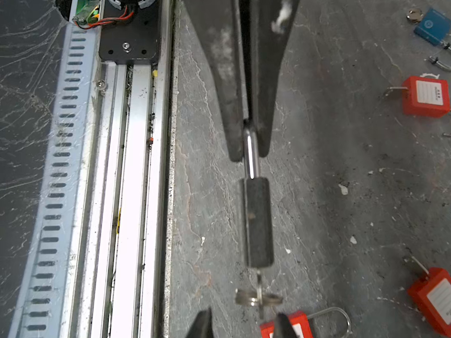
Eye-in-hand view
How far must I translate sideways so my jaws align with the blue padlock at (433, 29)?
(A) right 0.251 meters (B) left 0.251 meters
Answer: A
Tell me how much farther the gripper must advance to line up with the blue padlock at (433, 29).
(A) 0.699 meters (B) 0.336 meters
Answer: B
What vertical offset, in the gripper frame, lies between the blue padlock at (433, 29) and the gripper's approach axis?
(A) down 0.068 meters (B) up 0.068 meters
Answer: B
